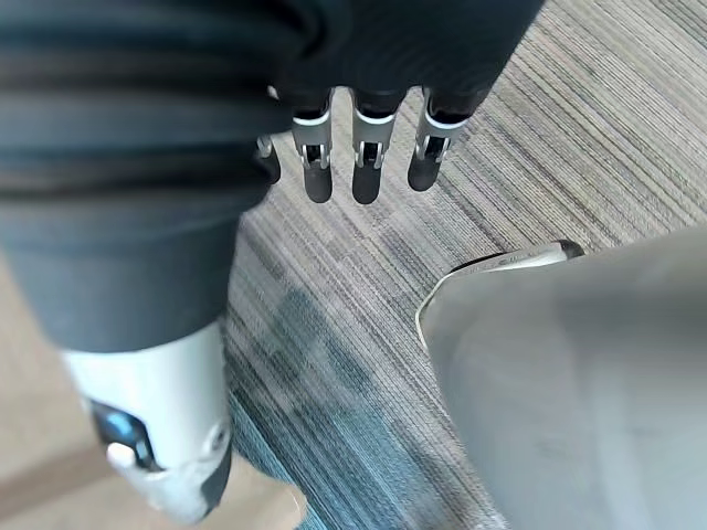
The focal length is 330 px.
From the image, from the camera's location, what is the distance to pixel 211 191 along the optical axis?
0.06 m

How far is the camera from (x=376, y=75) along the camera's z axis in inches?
2.83

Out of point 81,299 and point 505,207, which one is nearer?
point 81,299

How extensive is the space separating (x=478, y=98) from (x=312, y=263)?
19.43 inches

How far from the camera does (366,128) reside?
146 millimetres

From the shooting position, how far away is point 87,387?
0.208 feet

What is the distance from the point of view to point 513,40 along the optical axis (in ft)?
0.23

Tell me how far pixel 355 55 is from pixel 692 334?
0.568 feet

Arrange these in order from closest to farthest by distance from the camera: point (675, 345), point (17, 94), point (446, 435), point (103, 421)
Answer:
point (17, 94) → point (103, 421) → point (675, 345) → point (446, 435)

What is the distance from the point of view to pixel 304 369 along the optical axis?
1.869 ft

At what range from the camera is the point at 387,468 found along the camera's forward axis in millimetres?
522

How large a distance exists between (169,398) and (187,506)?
3.0cm

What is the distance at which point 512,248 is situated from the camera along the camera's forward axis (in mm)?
525

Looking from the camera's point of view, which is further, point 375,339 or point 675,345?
point 375,339

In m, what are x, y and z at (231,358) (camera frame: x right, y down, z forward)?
(-0.202, 0.144, 0.596)

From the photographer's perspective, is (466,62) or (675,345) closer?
(466,62)

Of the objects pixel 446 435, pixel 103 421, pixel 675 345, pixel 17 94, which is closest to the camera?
pixel 17 94

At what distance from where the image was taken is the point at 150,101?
0.158 ft

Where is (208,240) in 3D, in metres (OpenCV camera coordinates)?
(-0.025, -0.007, 0.060)

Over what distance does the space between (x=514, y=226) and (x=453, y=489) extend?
0.41 meters

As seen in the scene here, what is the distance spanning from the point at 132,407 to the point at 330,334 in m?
0.51

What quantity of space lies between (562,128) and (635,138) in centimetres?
10.8

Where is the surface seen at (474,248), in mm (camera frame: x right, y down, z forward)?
(207, -46, 533)
